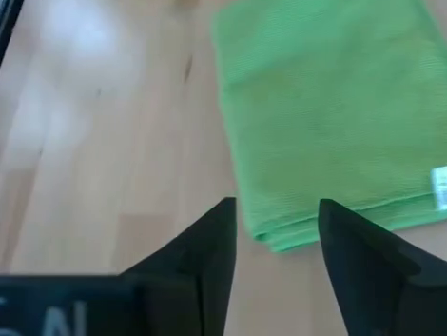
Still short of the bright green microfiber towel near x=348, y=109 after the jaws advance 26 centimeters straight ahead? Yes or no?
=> No
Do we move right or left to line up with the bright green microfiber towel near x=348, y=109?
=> Pretty sure it's right.
